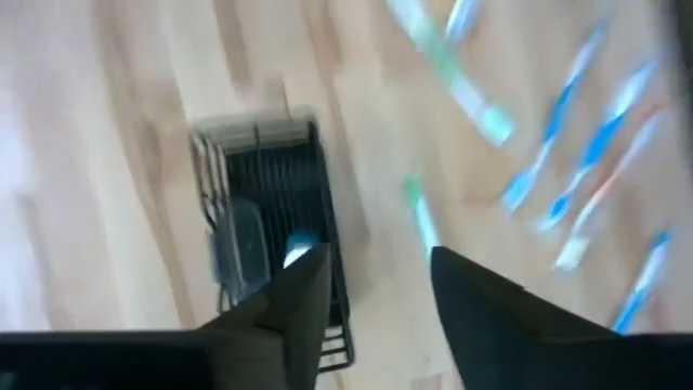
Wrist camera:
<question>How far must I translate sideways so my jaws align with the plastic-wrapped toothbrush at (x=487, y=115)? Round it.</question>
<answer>right 12 centimetres</answer>
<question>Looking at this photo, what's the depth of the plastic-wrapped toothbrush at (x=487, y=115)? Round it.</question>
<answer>approx. 32 centimetres</answer>
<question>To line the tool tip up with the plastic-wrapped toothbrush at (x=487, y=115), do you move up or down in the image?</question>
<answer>up</answer>
